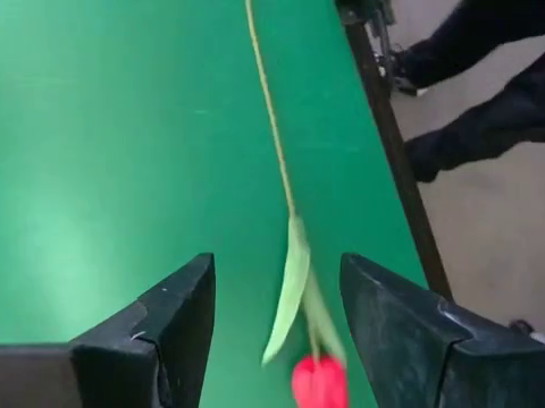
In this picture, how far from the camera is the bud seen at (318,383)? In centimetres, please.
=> 25.7 cm, roughly.
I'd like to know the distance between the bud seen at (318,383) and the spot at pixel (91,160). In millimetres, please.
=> 225 mm or so.
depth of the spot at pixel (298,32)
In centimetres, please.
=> Depth: 30.2 cm.
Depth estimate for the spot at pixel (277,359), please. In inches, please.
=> Somewhere near 10.7 in.
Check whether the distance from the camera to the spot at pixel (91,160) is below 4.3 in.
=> No.
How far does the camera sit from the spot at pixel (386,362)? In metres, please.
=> Estimated at 0.079 m.
